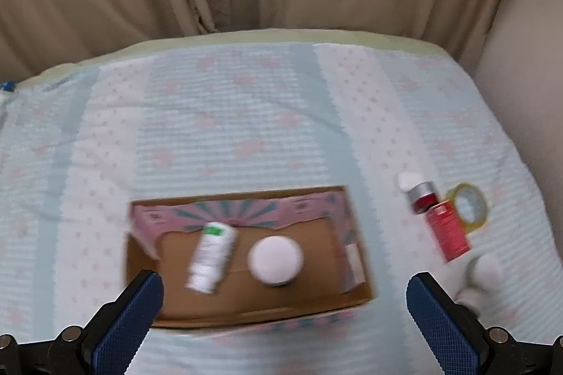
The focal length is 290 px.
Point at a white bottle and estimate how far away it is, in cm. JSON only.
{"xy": [214, 248], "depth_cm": 39.0}
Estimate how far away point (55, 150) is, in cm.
49.1
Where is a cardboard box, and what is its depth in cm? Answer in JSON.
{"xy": [240, 301], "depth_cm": 39.4}
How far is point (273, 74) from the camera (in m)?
0.623
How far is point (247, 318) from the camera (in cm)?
31.3
